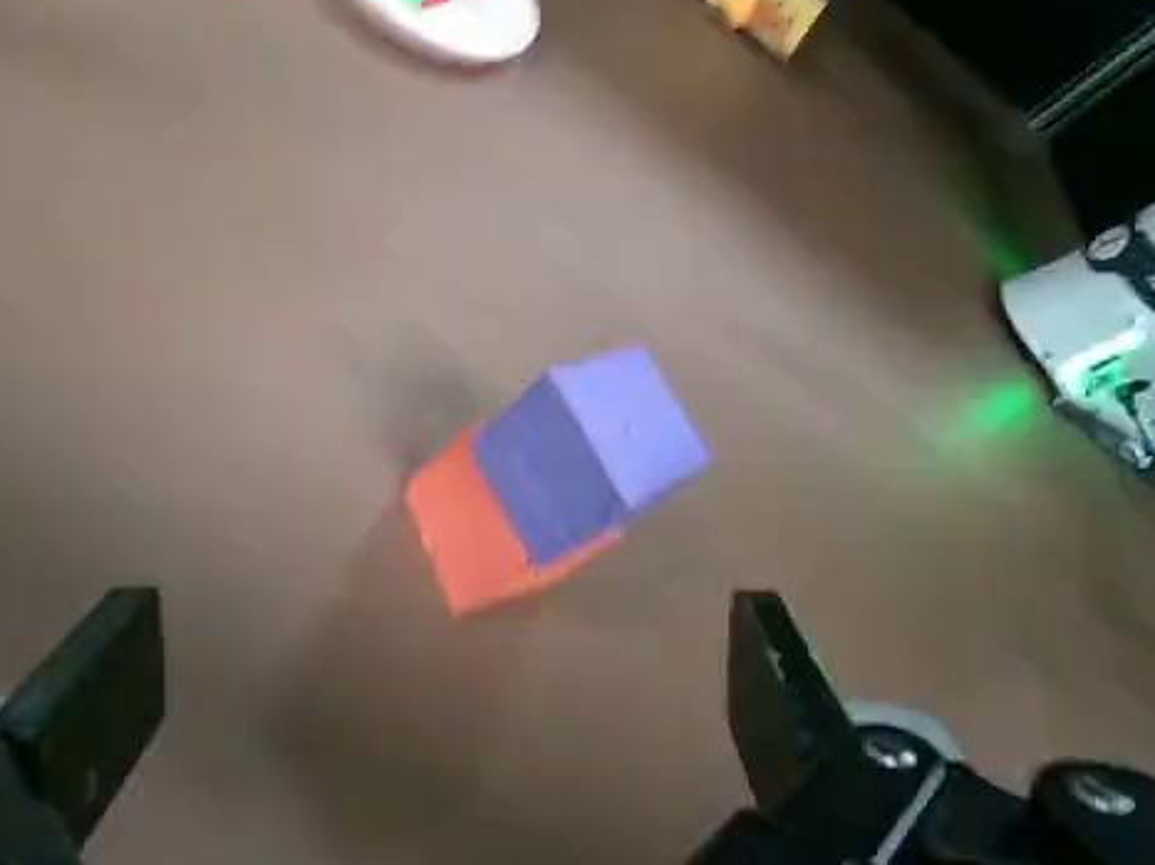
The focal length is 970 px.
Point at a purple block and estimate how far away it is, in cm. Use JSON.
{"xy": [596, 439], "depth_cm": 35.7}
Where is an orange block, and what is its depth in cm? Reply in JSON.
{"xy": [477, 551], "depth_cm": 40.9}
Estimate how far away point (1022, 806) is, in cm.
9.6
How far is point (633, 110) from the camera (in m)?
0.778
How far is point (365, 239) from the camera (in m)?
0.523
